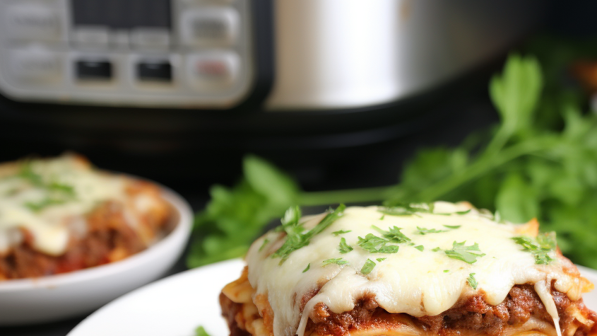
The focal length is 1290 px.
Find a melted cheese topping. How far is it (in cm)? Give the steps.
Position in the image: (400, 269)
Edge pixels: (249, 274), (574, 269)
Apparent size = sqrt((574 - 249)^2 + (274 - 269)^2) = 325 px
Actual size ≈ 10.2 cm
Depth = focal length * actual size / apparent size = 1290 * 10.2 / 325 = 40.5 cm
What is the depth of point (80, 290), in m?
0.524
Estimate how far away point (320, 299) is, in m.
0.391
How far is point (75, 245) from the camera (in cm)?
55.9
